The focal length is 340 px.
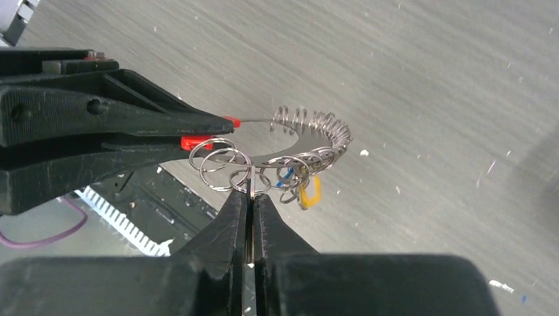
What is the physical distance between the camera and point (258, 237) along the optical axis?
0.094 metres

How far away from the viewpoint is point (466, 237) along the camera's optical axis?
0.444 metres

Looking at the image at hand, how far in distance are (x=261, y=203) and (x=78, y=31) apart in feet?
1.892

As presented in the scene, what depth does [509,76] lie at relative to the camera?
434mm

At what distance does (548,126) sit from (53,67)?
1.676ft

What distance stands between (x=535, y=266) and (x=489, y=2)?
329mm

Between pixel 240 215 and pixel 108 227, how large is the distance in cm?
50.5

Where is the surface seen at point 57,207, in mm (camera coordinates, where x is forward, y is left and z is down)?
(545, 375, 84)

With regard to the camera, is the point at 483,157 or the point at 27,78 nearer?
the point at 27,78

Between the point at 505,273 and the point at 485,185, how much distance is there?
111 mm

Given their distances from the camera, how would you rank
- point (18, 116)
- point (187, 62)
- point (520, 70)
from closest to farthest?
point (18, 116) < point (520, 70) < point (187, 62)

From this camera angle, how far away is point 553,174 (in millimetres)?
427

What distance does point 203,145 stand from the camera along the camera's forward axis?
0.631ft

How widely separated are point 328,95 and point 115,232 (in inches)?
15.39

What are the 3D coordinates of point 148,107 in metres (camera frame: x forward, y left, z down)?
(0.192, 0.076, -0.029)

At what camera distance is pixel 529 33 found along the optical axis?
43.0 cm

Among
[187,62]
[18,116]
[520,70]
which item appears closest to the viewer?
[18,116]

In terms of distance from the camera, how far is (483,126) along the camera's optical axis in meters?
0.440

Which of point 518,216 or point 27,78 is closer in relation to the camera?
point 27,78

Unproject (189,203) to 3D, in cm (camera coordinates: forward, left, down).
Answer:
(50.7, 13.8, 6.8)

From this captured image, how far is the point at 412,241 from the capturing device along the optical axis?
455mm

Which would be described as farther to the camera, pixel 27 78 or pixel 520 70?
pixel 520 70

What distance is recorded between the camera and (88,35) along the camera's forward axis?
1.761 ft
